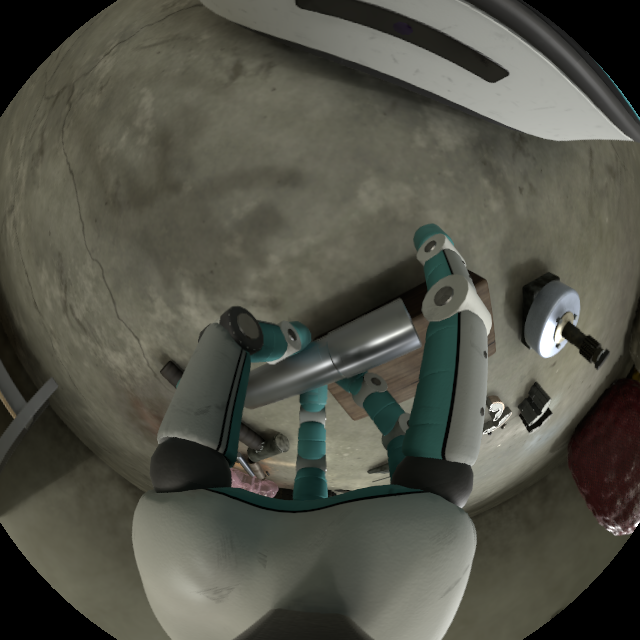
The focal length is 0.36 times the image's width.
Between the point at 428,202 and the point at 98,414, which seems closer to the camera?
the point at 428,202

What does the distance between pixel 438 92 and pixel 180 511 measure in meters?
0.258

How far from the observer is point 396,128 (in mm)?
165

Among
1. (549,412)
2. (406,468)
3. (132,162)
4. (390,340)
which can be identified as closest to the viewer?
(406,468)

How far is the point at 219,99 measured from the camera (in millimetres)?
146

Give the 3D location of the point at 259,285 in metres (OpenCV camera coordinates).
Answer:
(-0.068, -0.039, 0.248)

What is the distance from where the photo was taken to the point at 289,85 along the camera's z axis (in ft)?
0.471

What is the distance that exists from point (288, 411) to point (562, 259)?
1.717 ft

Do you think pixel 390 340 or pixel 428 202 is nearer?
pixel 390 340

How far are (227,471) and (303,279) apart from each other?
0.720 ft

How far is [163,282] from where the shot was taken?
245 mm

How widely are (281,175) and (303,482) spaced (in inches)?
9.89

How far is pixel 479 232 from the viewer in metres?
0.210

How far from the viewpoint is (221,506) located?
0.027m

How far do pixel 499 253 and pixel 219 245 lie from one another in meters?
0.339

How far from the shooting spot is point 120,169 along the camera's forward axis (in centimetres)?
16.9

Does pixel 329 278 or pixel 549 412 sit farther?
pixel 549 412

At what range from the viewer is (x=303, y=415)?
0.134 meters

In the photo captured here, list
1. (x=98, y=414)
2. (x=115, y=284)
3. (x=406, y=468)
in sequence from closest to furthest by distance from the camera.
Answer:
1. (x=406, y=468)
2. (x=115, y=284)
3. (x=98, y=414)

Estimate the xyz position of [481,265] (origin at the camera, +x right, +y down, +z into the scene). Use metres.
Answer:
(0.200, -0.067, 0.228)

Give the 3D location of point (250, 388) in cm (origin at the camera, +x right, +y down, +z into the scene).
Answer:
(-4.2, 4.2, 13.1)

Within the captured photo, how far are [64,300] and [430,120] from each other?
676 millimetres

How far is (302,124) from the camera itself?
0.549 ft
